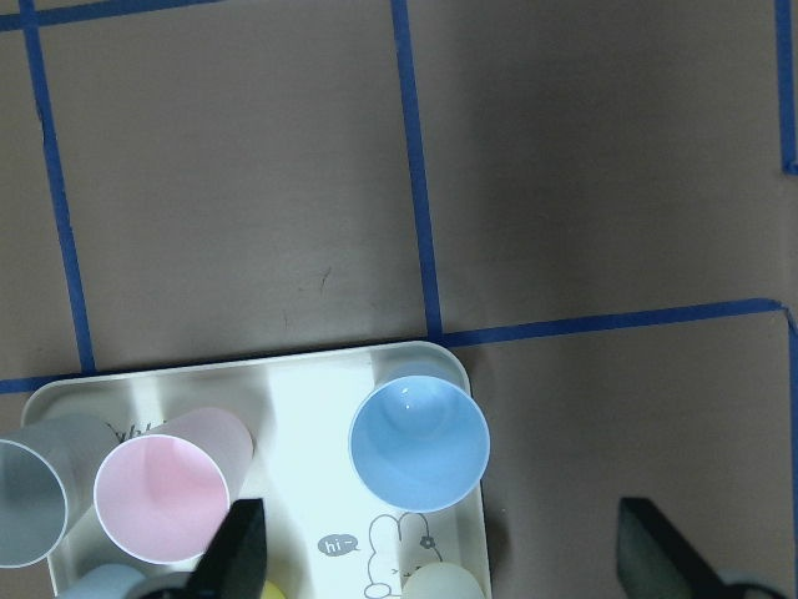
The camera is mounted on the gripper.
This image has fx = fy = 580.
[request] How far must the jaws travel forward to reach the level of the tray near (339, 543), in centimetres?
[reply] Around 23.6 centimetres to go.
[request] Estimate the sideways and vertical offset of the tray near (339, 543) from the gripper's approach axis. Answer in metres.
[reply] In the tool frame, pointing the fingers straight at the tray near (339, 543) calls for a shift of 0.059 metres to the left and 0.142 metres down.
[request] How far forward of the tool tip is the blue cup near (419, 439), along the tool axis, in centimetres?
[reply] Close to 22.8 centimetres.
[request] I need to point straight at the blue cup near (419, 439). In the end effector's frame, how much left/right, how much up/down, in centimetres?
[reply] Go 0.2 centimetres to the left and 6.3 centimetres down.
